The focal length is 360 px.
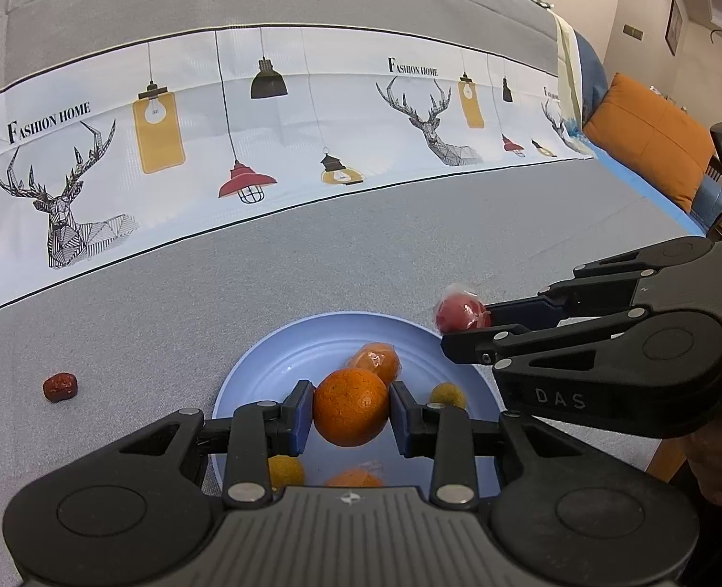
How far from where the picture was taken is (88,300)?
283 mm

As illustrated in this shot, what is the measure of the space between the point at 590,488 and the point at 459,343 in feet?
0.432

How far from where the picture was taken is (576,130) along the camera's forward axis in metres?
1.064

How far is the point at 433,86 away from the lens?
624mm

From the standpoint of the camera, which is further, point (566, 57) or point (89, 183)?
point (566, 57)

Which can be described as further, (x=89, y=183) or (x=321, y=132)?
(x=321, y=132)

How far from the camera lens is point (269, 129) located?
0.470 metres

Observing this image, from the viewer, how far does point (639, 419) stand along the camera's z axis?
75 millimetres

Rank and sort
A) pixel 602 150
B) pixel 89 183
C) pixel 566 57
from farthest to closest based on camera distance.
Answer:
pixel 602 150 → pixel 566 57 → pixel 89 183

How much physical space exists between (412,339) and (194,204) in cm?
31.9

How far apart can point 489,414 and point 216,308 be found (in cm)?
25.0

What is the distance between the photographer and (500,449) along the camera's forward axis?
0.087 m

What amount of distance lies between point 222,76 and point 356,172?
0.254 m

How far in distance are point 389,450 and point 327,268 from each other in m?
0.198

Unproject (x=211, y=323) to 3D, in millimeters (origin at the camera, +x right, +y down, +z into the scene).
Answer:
(-132, 26, 294)

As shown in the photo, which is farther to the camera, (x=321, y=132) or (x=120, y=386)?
(x=321, y=132)

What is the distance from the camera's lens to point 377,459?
227mm

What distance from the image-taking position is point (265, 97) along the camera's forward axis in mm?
455

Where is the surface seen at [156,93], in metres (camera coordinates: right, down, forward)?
(-0.277, -0.277, 0.371)

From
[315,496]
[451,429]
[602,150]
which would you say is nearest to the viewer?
[315,496]

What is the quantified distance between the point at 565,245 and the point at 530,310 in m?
0.380

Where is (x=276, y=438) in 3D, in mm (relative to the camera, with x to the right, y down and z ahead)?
(-25, 43, 98)

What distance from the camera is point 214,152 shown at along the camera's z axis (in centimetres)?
43.4
